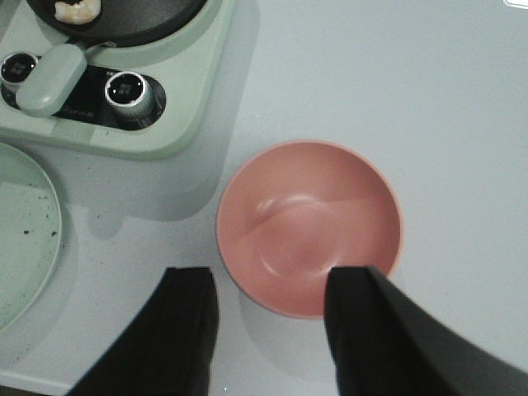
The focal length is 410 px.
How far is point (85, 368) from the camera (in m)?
0.32
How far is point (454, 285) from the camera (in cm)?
33.9
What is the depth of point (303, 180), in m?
0.35
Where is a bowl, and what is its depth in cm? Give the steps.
Position in the image: (307, 208)
Opposite edges: (229, 274), (382, 176)
Span in pixels = √((382 − 229)² + (274 − 176)²) = 182 px
Real span ≈ 14.3 cm
Distance = focal length × real span ÷ span in pixels = 410 × 14.3 ÷ 182 = 32.2 cm
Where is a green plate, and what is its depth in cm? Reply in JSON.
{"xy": [30, 209], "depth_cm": 36.0}
